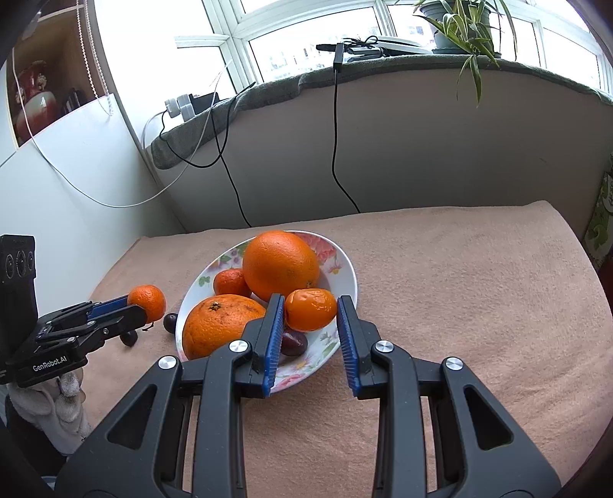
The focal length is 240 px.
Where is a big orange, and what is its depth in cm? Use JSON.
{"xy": [279, 263], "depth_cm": 18.4}
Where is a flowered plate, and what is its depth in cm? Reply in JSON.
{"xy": [337, 275], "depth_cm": 20.4}
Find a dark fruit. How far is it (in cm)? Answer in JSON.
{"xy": [294, 343], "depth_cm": 15.7}
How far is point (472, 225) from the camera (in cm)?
22.3
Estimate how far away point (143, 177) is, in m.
0.51
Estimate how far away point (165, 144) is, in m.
0.45
